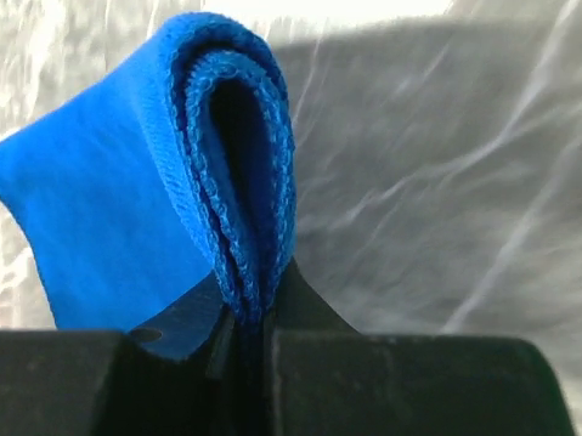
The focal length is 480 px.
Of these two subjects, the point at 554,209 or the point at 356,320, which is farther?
the point at 356,320

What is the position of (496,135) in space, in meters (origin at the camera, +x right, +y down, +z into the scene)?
(0.072, -0.029, 0.167)

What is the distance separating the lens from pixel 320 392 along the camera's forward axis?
32 millimetres

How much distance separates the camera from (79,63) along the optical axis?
0.25 meters

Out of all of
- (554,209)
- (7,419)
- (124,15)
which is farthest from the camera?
(124,15)

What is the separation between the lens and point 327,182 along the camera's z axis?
20.5cm

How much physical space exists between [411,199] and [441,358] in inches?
6.39

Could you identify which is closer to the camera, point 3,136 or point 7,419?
point 7,419

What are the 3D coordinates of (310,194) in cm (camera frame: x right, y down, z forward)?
(0.8, -1.0, 21.1)

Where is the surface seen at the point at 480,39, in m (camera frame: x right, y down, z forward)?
(0.064, -0.060, 0.158)

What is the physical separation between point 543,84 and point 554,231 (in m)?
0.05

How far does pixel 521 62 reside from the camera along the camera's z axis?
0.15 metres

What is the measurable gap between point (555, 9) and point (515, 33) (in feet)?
0.04

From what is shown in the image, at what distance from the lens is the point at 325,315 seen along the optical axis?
0.284 feet

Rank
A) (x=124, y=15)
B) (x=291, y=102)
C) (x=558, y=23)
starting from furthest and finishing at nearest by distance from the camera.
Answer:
(x=124, y=15), (x=291, y=102), (x=558, y=23)

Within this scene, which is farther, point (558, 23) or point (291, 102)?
point (291, 102)

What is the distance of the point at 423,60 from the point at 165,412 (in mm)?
154

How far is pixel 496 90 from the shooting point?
16.2cm

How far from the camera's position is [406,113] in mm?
179

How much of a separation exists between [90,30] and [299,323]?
0.22 metres

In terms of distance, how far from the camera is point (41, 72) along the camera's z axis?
10.43 inches

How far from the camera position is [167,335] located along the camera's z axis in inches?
2.95

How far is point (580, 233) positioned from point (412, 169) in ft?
0.20
